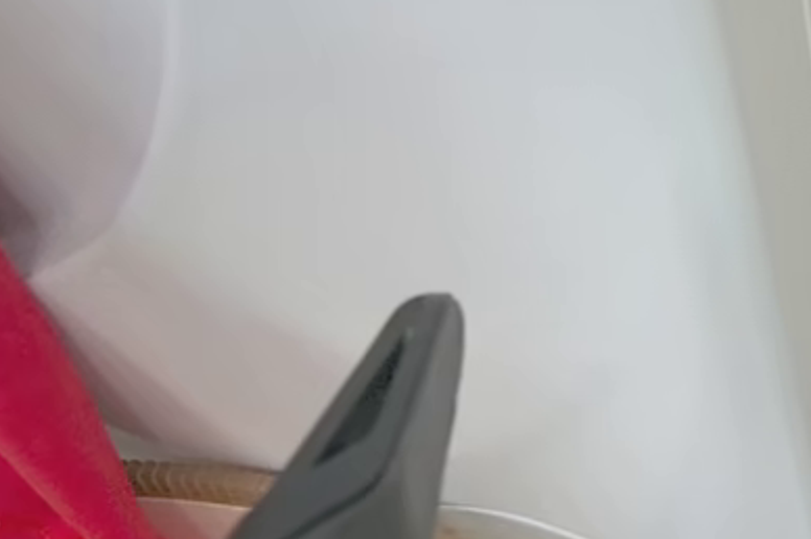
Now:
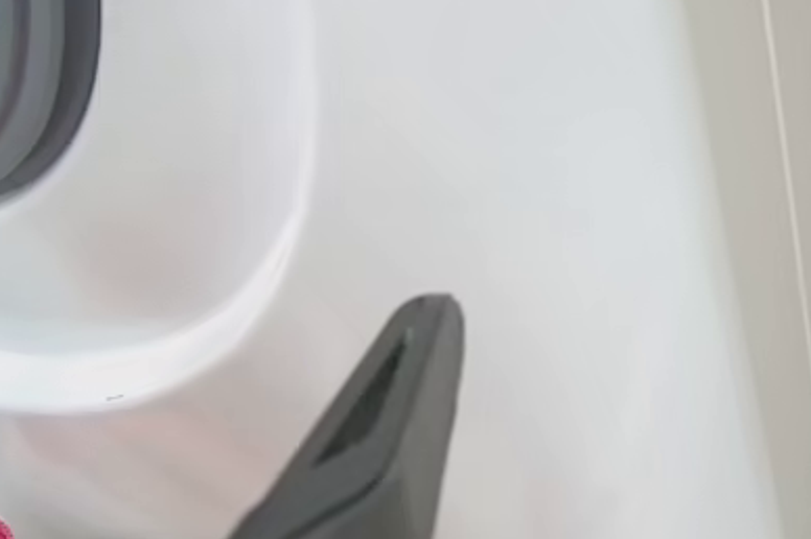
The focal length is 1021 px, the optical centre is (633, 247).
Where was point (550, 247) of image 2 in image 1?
[488, 31]
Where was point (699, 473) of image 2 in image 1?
[698, 334]
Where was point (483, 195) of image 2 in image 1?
out of view
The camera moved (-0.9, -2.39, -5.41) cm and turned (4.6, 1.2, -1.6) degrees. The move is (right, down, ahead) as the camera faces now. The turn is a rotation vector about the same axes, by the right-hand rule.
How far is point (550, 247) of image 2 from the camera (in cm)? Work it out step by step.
Same point in image 1: (488, 31)
Lens distortion: small
With the camera's turn undone = (488, 31) rotated by (-4.6, -1.2, 1.6) degrees = (473, 111)
Shift in y = 111 - 247 = -136 px
Pixels from centre = 111 - 247 = -136 px
Depth = (focal length * move down - pixels from centre * move ahead) / shift = (1021 * (-2.39) - (-136) * (-5.41)) / (-136) = (-2440.19 - 735.76) / (-136) = -3175.95 / (-136) = 23.4 cm
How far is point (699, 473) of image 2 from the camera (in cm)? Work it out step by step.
Same point in image 1: (698, 334)
Lens distortion: small
With the camera's turn undone = (698, 334) rotated by (-4.6, -1.2, 1.6) degrees = (673, 419)
Shift in y = 419 - 473 = -54 px
Pixels from centre = 419 - 247 = 172 px
Depth = (focal length * move down - pixels from centre * move ahead) / shift = (1021 * (-2.39) - 172 * (-5.41)) / (-54) = (-2440.19 - (-930.52)) / (-54) = -1509.67 / (-54) = 28.0 cm
